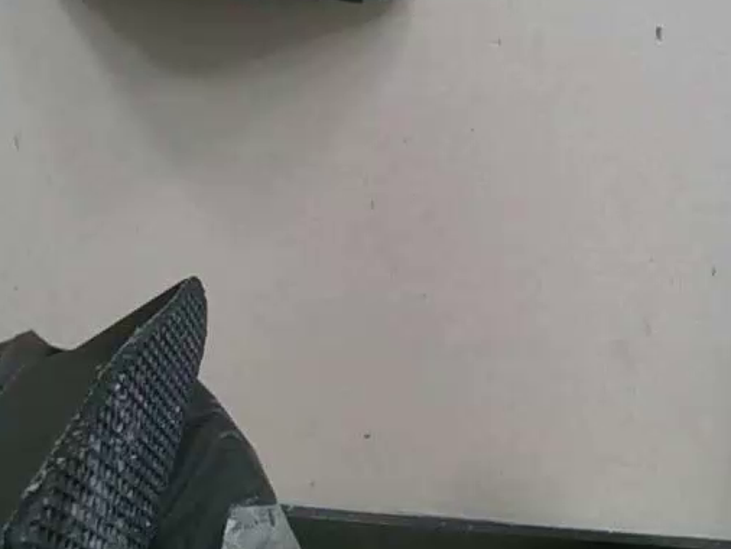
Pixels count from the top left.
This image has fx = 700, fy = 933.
**Question:** i need the depth for the spot at (312, 244)
Roughly is fine. Spell it out.
**Answer:** Five hundred sixty-one millimetres

**Question:** what is distance between the spot at (246, 217) and the spot at (386, 185)
Roughly is fine. Spell it out.
**Answer:** One hundred thirteen millimetres

**Question:** In this picture, how far from the camera is the spot at (366, 373)? Roughly is fine. Spell it out.
**Answer:** Five hundred eighty-four millimetres

